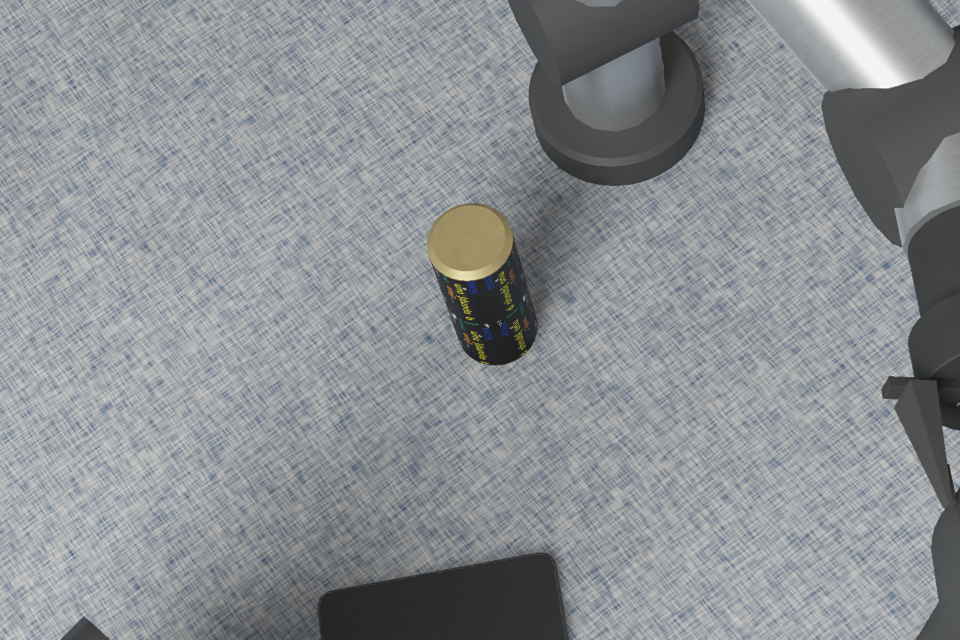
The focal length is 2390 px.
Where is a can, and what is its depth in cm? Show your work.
Position in the image: (483, 283)
Edges: (443, 297), (523, 271)
Apparent size = sqrt((523 - 443)^2 + (297 - 271)^2) = 84 px
Physical size ≈ 5.2 cm
Depth = focal length * physical size / apparent size = 2390 * 5.2 / 84 = 148.0 cm
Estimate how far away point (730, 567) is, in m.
1.480
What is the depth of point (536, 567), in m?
1.489
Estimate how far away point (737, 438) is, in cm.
151.6
